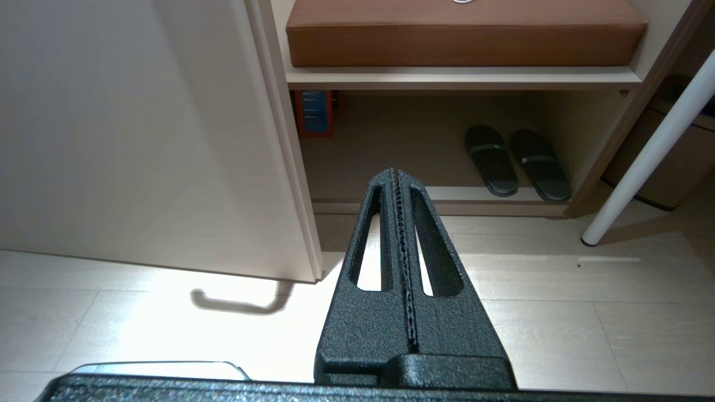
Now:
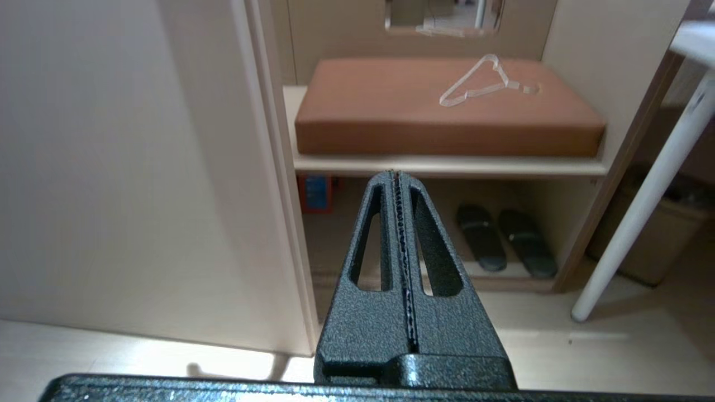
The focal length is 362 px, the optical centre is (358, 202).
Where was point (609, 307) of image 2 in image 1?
[622, 231]
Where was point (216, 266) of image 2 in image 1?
[209, 192]
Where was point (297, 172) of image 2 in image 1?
[291, 86]
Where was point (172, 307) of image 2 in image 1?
[170, 236]
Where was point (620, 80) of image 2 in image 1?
out of view
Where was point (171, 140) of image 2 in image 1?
[137, 44]
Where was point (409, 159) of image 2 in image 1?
[415, 71]
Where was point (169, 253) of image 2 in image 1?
[157, 179]
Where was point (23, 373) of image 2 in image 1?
[32, 301]
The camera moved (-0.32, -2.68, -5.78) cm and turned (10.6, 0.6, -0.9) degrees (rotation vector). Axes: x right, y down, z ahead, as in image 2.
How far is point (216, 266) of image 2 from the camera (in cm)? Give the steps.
Match in image 1: (209, 192)
Lens distortion: small
Corrected for the turn = (209, 192) rotated by (-10.6, -0.6, 0.9) degrees = (202, 257)
Disparity in x = 202 - 216 = -14 px
Pixels from centre = 202 - 358 = -156 px
Depth = (focal length * move right - pixels from centre * move ahead) / disparity = (362 * (-0.32) - (-156) * (-5.78)) / (-14) = (-115.84 - 901.68) / (-14) = -1017.52 / (-14) = 72.7 cm
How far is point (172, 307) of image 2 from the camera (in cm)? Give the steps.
Match in image 1: (170, 236)
Lens distortion: small
Corrected for the turn = (170, 236) rotated by (-10.6, -0.6, 0.9) degrees = (157, 303)
Disparity in x = 157 - 172 = -15 px
Pixels from centre = 157 - 358 = -201 px
Depth = (focal length * move right - pixels from centre * move ahead) / disparity = (362 * (-0.32) - (-201) * (-5.78)) / (-15) = (-115.84 - 1161.78) / (-15) = -1277.62 / (-15) = 85.2 cm
